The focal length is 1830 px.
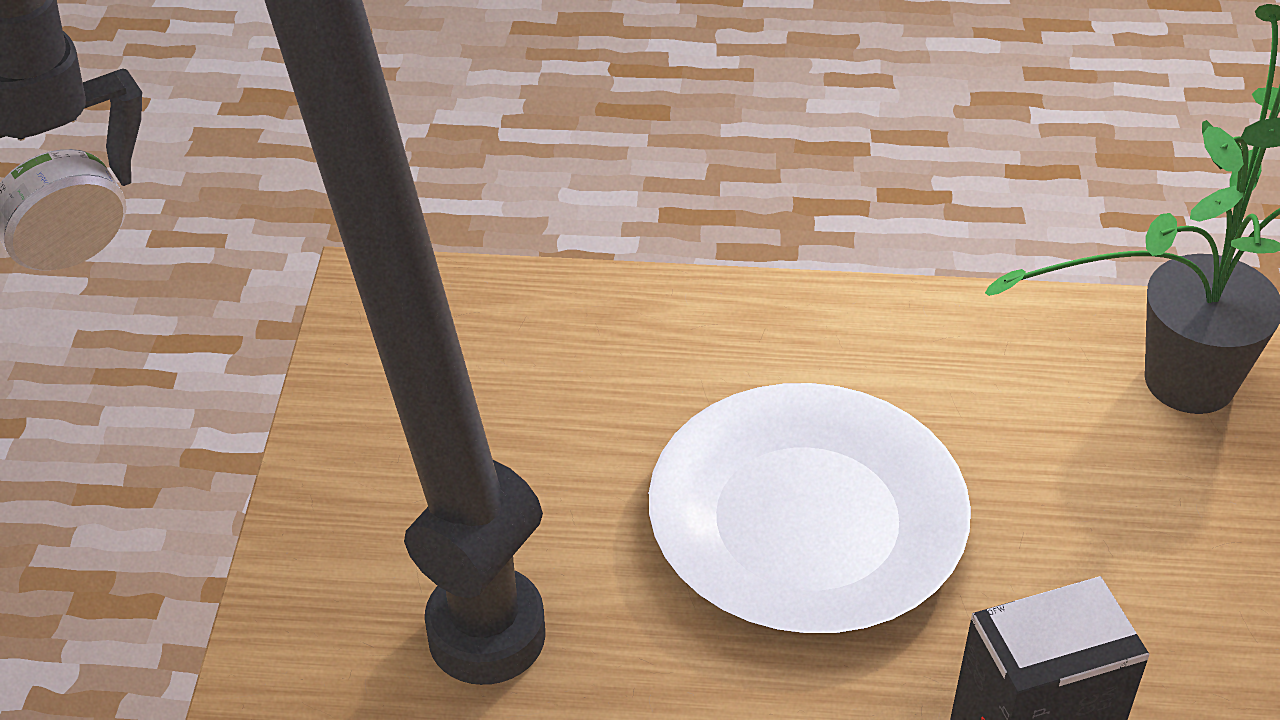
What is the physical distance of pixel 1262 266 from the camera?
8.153ft

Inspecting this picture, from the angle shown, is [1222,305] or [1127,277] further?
[1127,277]

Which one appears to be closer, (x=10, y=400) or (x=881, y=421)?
(x=881, y=421)

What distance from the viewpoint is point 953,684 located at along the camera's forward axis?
1.26 m

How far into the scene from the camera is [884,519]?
1.35 meters

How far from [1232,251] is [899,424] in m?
0.27

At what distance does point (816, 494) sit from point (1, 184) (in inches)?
24.19

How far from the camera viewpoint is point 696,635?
4.219 ft

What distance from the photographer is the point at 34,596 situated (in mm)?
2123

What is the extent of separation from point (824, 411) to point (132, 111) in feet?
1.83

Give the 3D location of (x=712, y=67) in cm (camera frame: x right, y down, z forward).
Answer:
(11.1, -44.7, 279.8)

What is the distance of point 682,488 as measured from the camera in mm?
1360

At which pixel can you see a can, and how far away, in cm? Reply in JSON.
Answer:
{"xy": [59, 209], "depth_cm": 121.2}

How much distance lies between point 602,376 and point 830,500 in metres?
0.22

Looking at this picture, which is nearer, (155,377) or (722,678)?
(722,678)

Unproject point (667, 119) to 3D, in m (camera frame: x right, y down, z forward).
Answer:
(0.041, -0.356, 2.713)

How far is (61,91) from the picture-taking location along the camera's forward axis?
1.13 m

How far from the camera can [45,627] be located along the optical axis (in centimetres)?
209.3
